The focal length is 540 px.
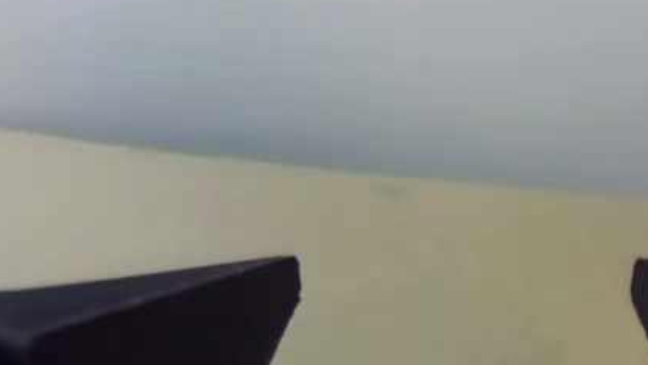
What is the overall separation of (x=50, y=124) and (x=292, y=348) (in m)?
0.566

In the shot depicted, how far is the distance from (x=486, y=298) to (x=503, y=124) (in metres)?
0.286

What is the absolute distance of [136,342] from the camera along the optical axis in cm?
6.5

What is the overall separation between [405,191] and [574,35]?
0.257 meters

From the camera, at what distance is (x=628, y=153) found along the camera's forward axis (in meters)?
0.568

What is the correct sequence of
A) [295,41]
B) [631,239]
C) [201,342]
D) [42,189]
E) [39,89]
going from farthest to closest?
[39,89] > [295,41] > [42,189] > [631,239] > [201,342]

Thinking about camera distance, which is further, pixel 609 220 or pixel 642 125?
pixel 642 125

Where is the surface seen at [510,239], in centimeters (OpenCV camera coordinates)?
(15.6, 5.0, 43.4)

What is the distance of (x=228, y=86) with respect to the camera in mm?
629

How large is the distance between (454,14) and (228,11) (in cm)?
26.0

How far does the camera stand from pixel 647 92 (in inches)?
21.09

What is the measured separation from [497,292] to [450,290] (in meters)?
0.034

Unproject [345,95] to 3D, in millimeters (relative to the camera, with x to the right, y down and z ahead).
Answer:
(23, -98, 606)

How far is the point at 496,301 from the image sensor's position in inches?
13.79

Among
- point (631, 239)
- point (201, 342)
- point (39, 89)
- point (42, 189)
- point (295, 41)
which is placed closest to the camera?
point (201, 342)

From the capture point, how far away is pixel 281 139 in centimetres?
63.8

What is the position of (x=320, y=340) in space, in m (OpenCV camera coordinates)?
(-0.006, 0.096, 0.318)

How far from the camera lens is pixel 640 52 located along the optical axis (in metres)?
0.519

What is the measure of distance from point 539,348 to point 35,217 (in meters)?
0.433

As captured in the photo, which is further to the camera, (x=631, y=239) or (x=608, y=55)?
(x=608, y=55)

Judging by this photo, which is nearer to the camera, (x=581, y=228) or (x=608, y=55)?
(x=581, y=228)

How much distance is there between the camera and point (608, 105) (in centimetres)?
55.1

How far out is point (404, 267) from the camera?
397mm
